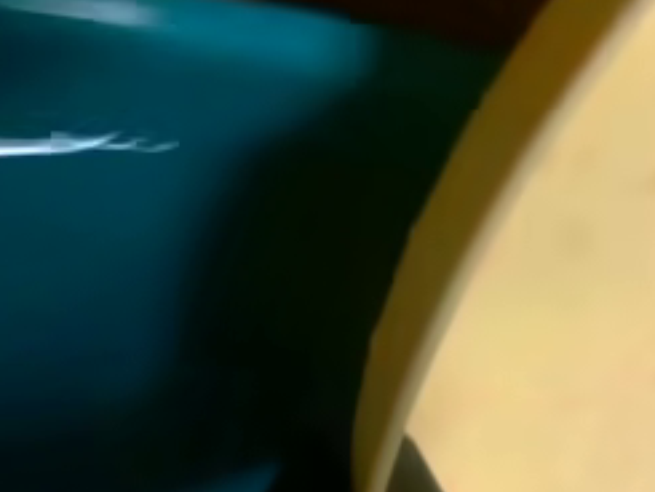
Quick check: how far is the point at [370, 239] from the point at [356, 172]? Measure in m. 0.008 m.
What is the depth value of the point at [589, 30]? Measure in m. 0.075 m.
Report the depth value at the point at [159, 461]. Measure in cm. 9.8 cm.
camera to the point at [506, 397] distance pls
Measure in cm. 10.5 cm.
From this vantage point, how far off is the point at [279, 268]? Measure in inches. 3.9 in.
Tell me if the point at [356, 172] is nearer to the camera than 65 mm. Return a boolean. False
